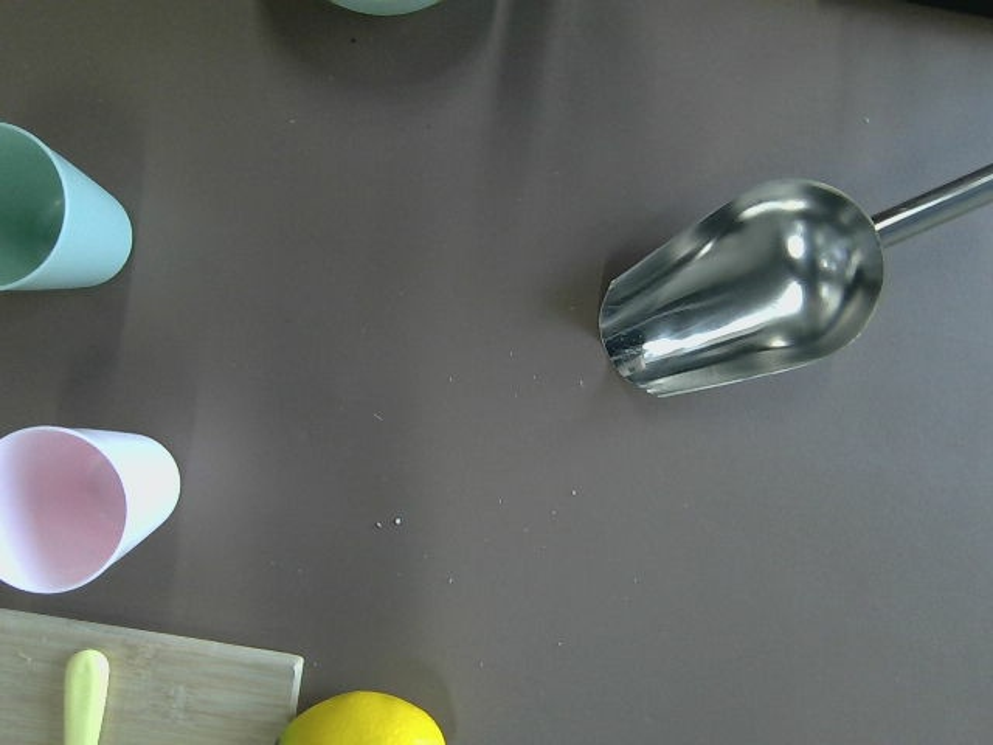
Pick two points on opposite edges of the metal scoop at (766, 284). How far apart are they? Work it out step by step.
True size ~ 20.4 cm
Edge pixels: (616, 368), (960, 177)
Size in the image = sqrt((960 - 616)**2 + (368 - 177)**2) = 393 px
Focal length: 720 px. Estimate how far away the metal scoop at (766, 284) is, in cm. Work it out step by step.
Distance from the camera = focal length * true size / size in the image = 720 * 20.4 / 393 = 37.4 cm
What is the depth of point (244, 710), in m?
0.402
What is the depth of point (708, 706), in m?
0.416
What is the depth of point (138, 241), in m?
0.409
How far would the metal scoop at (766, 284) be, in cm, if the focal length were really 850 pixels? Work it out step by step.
Distance from the camera = focal length * true size / size in the image = 850 * 20.4 / 393 = 44.1 cm
